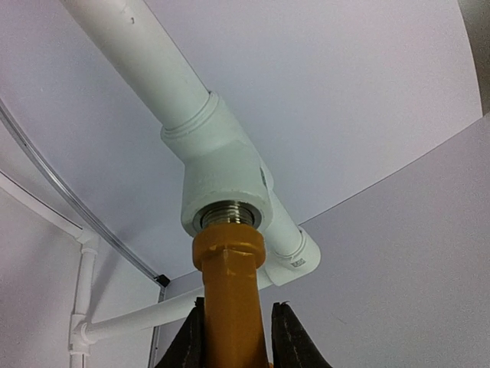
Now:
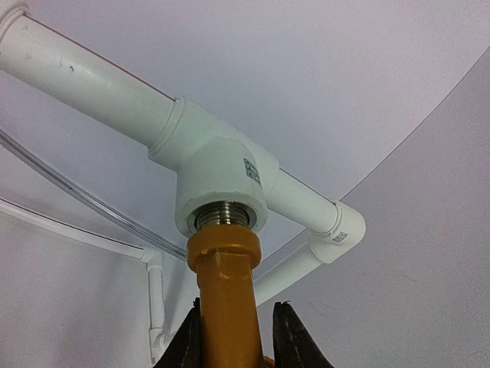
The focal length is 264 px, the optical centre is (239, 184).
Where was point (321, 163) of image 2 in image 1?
[276, 192]
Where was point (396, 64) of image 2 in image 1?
[373, 121]
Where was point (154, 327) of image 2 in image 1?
[77, 313]
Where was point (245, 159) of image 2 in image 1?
[260, 169]
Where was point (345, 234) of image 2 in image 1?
[303, 261]
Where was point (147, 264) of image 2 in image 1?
[82, 245]
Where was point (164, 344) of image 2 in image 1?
[86, 333]
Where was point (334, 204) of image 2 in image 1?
[301, 231]
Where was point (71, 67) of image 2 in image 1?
[132, 19]
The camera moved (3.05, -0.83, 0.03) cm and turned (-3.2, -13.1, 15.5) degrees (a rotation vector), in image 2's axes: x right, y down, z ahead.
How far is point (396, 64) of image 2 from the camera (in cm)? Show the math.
Same point in image 1: (373, 121)
Lens distortion: too large to triangulate
Estimated depth ≈ 38.7 cm
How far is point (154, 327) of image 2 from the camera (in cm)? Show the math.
Same point in image 1: (77, 313)
Lens distortion: too large to triangulate
Estimated depth ≈ 40.3 cm
